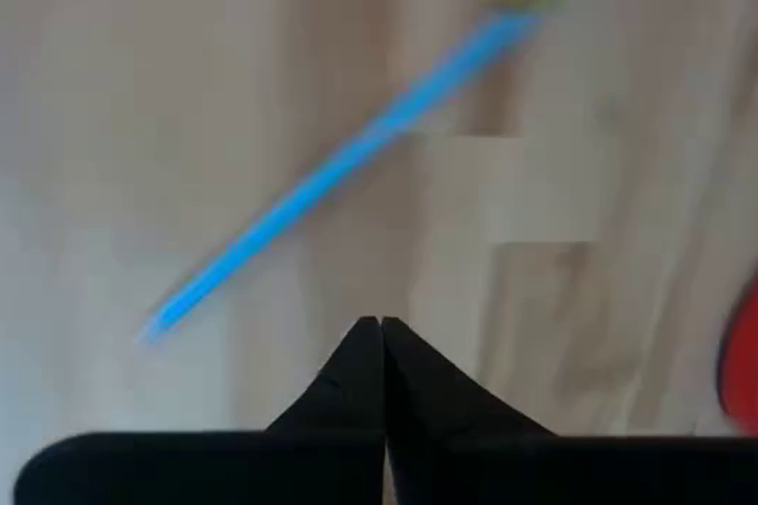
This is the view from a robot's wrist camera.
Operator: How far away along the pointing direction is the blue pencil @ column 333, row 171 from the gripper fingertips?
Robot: Roughly 7.2 centimeters.
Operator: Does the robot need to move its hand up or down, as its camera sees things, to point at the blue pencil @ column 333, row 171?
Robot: Up.
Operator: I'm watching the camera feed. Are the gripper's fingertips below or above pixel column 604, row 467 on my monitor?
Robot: Above.
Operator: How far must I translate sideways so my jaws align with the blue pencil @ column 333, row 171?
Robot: Left 1.4 centimeters.
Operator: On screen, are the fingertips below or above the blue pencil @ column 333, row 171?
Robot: Below.
